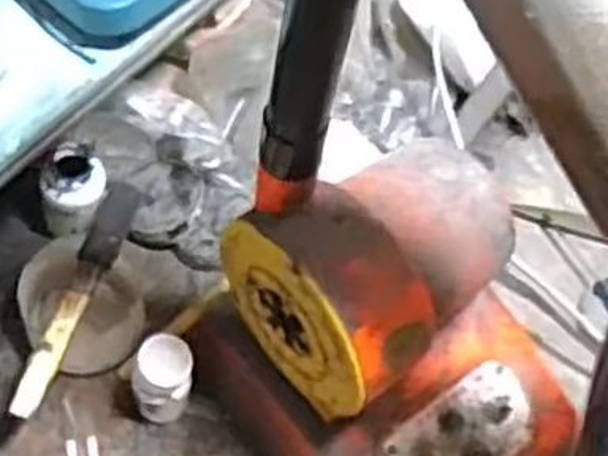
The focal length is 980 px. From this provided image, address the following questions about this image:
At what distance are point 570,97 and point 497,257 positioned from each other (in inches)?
9.90

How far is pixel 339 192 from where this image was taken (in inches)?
21.78

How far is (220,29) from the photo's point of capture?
2.419 ft

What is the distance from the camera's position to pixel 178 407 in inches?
27.20

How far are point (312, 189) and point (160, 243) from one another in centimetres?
24.9

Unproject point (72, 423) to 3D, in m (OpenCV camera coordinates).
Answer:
(-0.170, 0.143, 0.698)

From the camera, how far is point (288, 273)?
0.545 metres

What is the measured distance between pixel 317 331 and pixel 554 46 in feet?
0.817

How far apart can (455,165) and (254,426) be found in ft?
0.806

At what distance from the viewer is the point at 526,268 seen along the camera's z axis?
793mm

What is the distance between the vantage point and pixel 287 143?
50.7 centimetres

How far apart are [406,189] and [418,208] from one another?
0.015m

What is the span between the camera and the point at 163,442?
700mm

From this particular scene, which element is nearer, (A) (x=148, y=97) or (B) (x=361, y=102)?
(A) (x=148, y=97)

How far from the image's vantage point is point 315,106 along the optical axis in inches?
18.75

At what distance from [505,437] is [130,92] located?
368 mm

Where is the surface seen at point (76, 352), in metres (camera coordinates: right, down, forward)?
(-0.166, 0.091, 0.698)

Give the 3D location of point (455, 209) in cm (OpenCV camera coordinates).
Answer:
(8.5, -1.0, 57.1)

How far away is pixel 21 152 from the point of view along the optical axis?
59.9 centimetres
